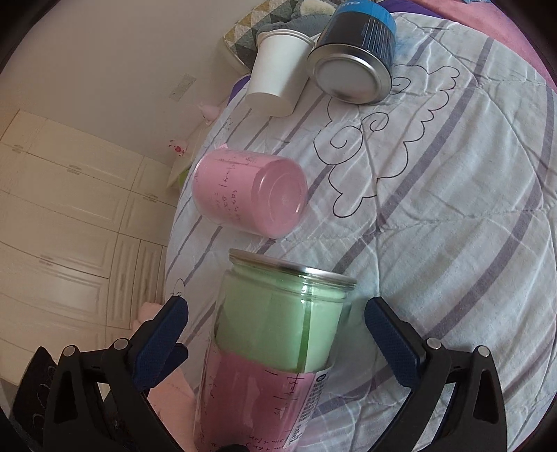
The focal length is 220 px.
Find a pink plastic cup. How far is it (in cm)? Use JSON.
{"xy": [244, 190], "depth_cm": 12.3}
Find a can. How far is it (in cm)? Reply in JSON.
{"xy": [360, 74], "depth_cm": 10.3}
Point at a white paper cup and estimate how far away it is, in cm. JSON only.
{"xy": [279, 74], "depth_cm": 16.4}
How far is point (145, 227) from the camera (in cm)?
166.4
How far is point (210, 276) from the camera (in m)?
0.217
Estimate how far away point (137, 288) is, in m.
1.512
